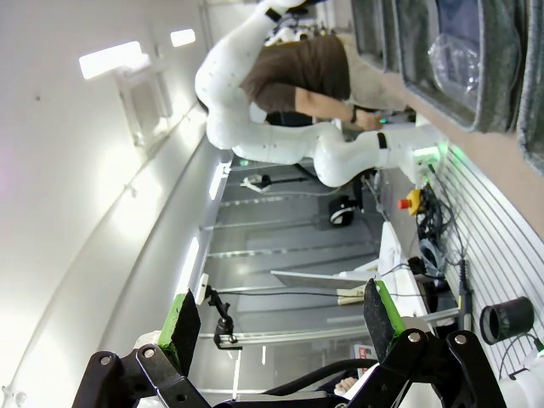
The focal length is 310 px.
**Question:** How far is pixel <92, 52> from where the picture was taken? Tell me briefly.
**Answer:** The depth is 2.02 m.

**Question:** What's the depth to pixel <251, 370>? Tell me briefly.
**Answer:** Close to 3.02 m.

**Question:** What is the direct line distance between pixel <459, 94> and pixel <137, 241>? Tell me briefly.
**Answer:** About 2.66 m, straight-line.

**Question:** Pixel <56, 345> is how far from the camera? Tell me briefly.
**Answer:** I'd estimate 1.52 m.

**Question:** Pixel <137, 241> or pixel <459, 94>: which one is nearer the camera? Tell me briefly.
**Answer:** It's pixel <459, 94>.

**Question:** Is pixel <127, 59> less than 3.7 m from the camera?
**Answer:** yes

